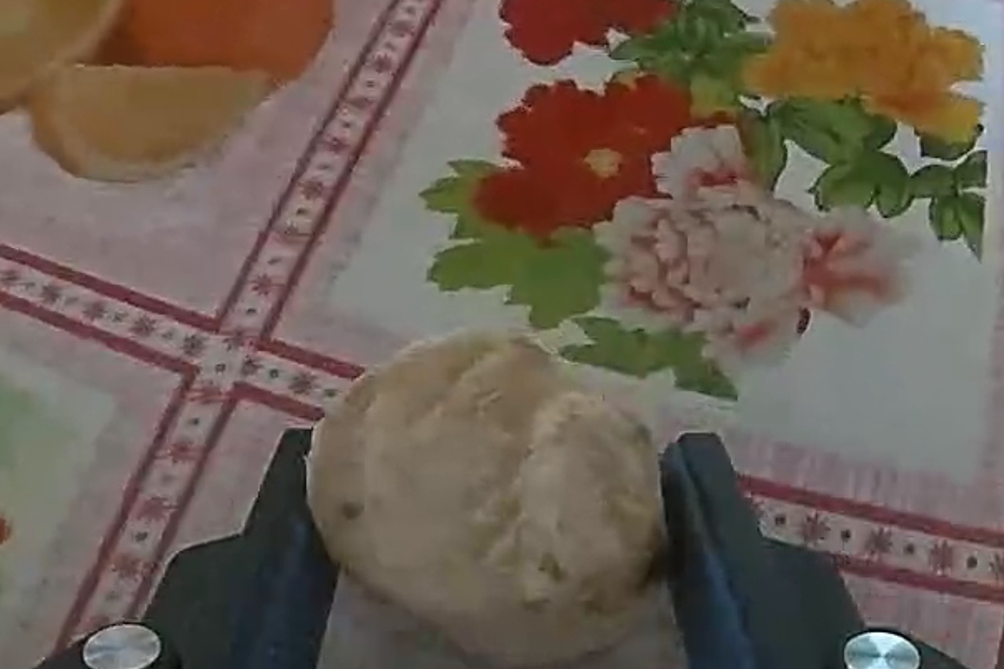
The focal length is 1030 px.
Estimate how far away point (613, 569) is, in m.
0.096
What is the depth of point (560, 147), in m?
0.166
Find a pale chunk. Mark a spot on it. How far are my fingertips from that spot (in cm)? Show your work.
Where the fingertips would meet: at (498, 478), depth ≈ 12.9 cm
Pale chunk: at (498, 503), depth ≈ 9.8 cm
Ahead = object depth - fingertip depth = 9.8 - 12.9 = -3.1 cm
Right of the fingertips ≈ 0.0 cm
Down from the fingertips ≈ -0.6 cm
Distance = sqrt(ahead^2 + right^2 + down^2) = sqrt((-3.1)^2 + 0.0^2 + (-0.6)^2) = 3.2 cm
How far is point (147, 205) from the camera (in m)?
0.163
